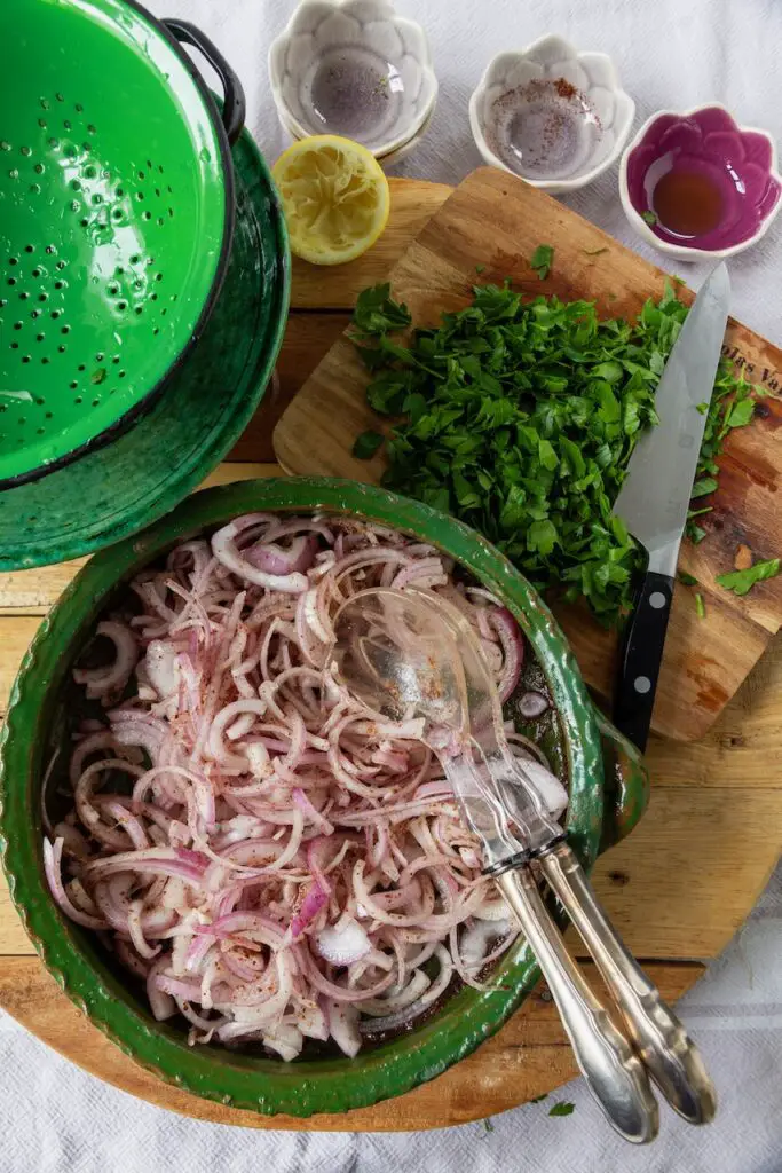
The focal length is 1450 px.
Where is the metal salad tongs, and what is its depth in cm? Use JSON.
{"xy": [519, 845], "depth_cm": 60.7}
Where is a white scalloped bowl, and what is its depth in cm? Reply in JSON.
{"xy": [551, 113], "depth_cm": 79.9}
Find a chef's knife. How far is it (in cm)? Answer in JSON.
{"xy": [666, 497], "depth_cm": 70.1}
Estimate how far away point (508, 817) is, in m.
0.614
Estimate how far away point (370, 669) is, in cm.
64.6
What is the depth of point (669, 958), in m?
0.709
